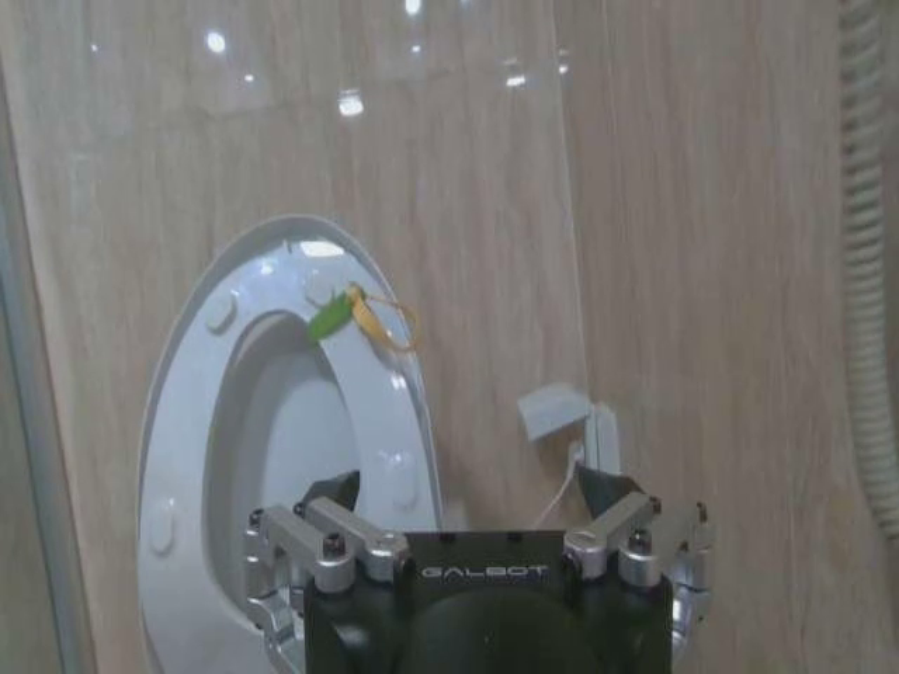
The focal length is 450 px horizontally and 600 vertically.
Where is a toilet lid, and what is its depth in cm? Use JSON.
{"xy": [260, 413], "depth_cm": 63.1}
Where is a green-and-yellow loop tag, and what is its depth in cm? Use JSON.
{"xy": [347, 308], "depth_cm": 56.4}
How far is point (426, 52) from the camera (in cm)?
87.0
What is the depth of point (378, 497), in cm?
54.0
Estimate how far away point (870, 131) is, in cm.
24.2
